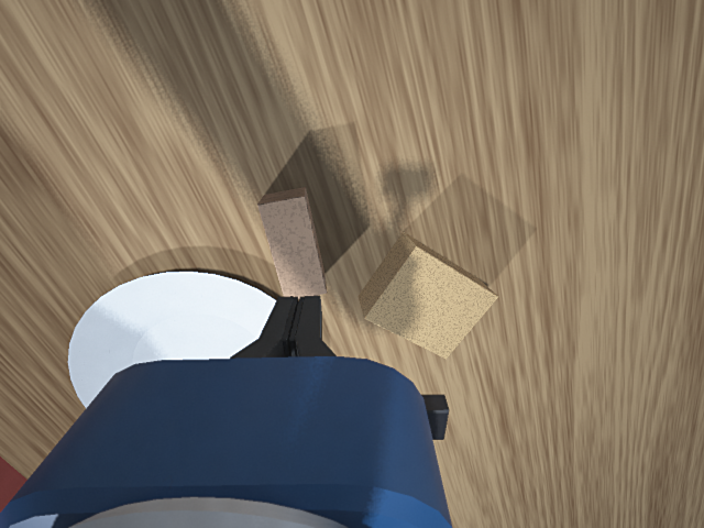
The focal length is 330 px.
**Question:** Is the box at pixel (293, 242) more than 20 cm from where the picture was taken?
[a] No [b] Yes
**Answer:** [b]

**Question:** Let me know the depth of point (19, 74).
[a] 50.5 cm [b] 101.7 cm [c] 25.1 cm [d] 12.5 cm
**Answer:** [c]

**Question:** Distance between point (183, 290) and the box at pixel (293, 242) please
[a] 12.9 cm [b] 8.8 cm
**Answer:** [a]

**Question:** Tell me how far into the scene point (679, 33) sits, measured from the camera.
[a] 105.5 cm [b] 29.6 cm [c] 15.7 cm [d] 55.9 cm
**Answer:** [b]

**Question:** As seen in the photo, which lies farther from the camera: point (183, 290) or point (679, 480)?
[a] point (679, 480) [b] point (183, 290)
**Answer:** [a]

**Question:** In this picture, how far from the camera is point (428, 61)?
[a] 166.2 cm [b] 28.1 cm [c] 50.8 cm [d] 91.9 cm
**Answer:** [b]

